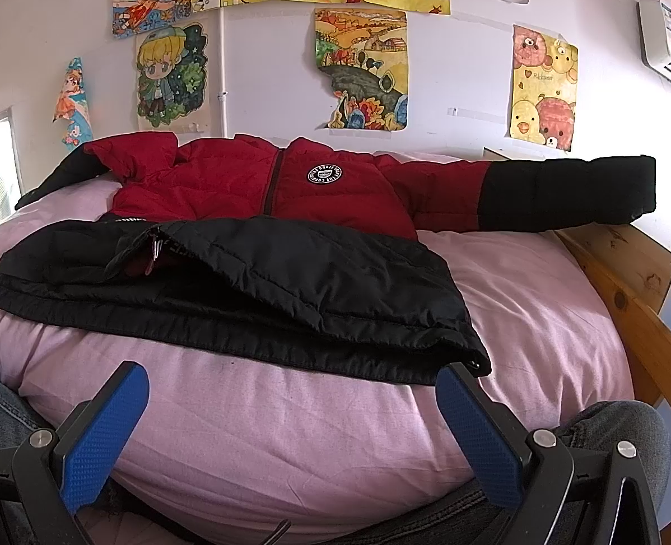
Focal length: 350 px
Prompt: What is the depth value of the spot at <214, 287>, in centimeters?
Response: 25 centimeters.

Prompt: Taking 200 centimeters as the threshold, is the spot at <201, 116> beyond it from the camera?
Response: no

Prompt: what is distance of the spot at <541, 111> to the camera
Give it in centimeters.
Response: Somewhere near 82 centimeters.

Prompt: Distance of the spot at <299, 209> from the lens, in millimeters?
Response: Roughly 544 millimeters.

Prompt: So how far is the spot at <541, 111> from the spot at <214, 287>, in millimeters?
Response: Close to 1041 millimeters.

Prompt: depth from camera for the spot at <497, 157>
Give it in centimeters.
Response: Maybe 77 centimeters.

